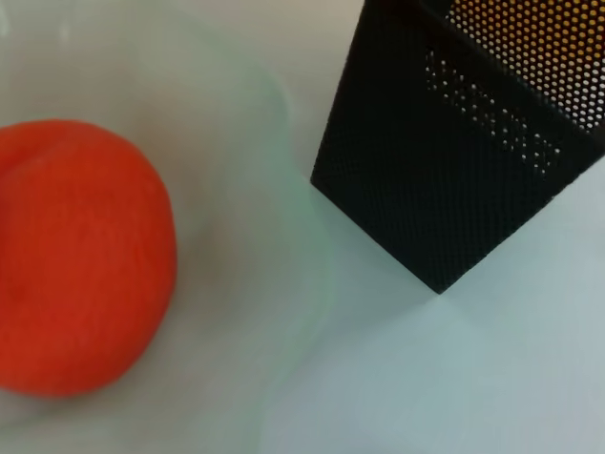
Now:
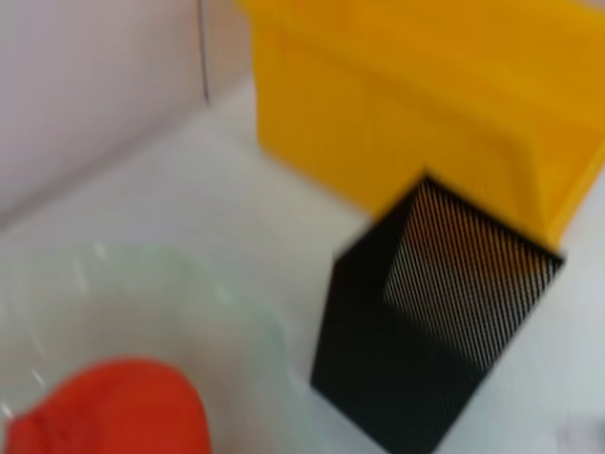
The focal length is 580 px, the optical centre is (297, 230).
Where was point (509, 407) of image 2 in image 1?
[561, 232]
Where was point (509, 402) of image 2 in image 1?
[562, 225]
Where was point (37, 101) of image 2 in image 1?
out of view
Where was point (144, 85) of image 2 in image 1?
out of view
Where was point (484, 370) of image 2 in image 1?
[594, 157]
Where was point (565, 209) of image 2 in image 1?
out of view
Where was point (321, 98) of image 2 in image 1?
out of view
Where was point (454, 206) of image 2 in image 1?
out of view
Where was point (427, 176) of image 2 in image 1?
out of view
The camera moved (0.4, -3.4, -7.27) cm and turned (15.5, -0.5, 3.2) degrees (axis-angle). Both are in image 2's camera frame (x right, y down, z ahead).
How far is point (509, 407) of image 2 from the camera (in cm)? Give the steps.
Same point in image 1: (561, 232)
Lens distortion: small
With the camera's turn undone = (561, 232) rotated by (-15.5, 0.5, -3.2) degrees = (581, 377)
Disparity in x = 581 − 509 = 72 px
Pixels from centre = 581 − 297 = 284 px
Depth = (focal length × move right − pixels from centre × move ahead) / disparity = (580 × 0.4 − 284 × (-7.27)) / 72 = (232 − (-2064.68)) / 72 = 2296.68 / 72 = 31.9 cm
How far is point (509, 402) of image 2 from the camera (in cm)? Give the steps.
Same point in image 1: (562, 225)
Lens distortion: small
With the camera's turn undone = (562, 225) rotated by (-15.5, 0.5, -3.2) degrees = (580, 370)
Disparity in x = 580 − 509 = 71 px
Pixels from centre = 580 − 297 = 283 px
Depth = (focal length × move right − pixels from centre × move ahead) / disparity = (580 × 0.4 − 283 × (-7.27)) / 71 = (232 − (-2057.41)) / 71 = 2289.41 / 71 = 32.2 cm
